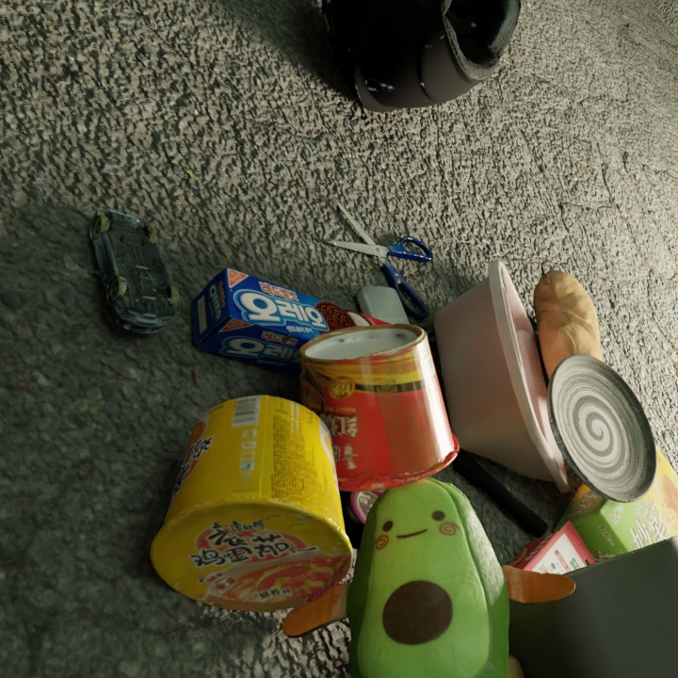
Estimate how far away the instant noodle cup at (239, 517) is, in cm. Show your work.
Edge pixels: (252, 395), (252, 611)
Physical size ≈ 15.8 cm
Size in the image = 611 − 395 = 216 px
Focal length ≈ 860 px
Distance from the camera = focal length × physical size ÷ size in the image = 860 × 15.8 ÷ 216 = 62.9 cm
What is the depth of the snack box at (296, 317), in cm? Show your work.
Edge pixels: (223, 270), (385, 324)
Physical size ≈ 15.8 cm
Size in the image = √((385 − 223)² + (324 − 270)²) = 171 px
Distance from the camera = focal length × physical size ÷ size in the image = 860 × 15.8 ÷ 171 = 79.5 cm
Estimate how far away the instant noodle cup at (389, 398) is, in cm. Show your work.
Edge pixels: (350, 327), (396, 487)
Physical size ≈ 14.2 cm
Size in the image = √((396 − 350)² + (487 − 327)²) = 166 px
Distance from the camera = focal length × physical size ÷ size in the image = 860 × 14.2 ÷ 166 = 73.6 cm
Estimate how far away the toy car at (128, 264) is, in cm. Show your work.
Edge pixels: (110, 209), (152, 333)
Physical size ≈ 10.8 cm
Size in the image = √((152 − 110)² + (333 − 209)²) = 131 px
Distance from the camera = focal length × physical size ÷ size in the image = 860 × 10.8 ÷ 131 = 70.9 cm
